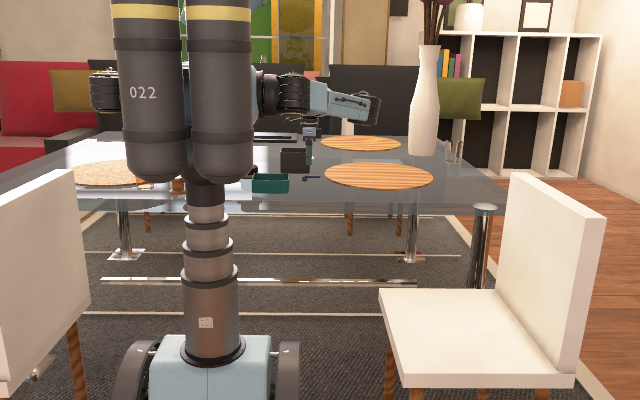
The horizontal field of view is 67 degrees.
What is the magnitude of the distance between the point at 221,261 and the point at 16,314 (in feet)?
1.663

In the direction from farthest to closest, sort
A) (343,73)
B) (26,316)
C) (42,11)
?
(42,11)
(343,73)
(26,316)

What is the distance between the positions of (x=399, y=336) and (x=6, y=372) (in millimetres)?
1000

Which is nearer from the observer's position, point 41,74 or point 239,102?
point 239,102

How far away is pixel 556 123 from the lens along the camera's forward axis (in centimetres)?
526.9

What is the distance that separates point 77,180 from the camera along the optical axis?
1.802 meters

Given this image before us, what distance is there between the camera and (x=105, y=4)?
207.08 inches

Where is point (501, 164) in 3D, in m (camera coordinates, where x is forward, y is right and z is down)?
(5.030, 1.877, -0.367)

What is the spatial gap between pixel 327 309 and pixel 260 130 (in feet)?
8.084

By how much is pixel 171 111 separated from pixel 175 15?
8.14 inches

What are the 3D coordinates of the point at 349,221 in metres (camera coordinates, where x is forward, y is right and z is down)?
(3.347, 0.203, 0.148)

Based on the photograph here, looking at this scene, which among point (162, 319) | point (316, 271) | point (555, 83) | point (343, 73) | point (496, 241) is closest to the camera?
point (162, 319)

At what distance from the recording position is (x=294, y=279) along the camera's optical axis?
2475 mm

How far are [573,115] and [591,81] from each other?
1.396 ft

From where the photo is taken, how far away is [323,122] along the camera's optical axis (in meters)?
4.905

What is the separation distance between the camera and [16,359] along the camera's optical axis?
1.191 m

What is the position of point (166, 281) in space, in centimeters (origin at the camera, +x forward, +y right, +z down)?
(244.4, -77.1, 41.0)

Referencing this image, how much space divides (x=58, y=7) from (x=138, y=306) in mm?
4323

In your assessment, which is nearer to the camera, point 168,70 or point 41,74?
point 168,70

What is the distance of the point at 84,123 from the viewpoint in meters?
4.576

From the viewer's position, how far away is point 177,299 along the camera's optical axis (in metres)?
2.477

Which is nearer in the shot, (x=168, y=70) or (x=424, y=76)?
(x=168, y=70)

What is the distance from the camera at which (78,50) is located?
17.693 feet
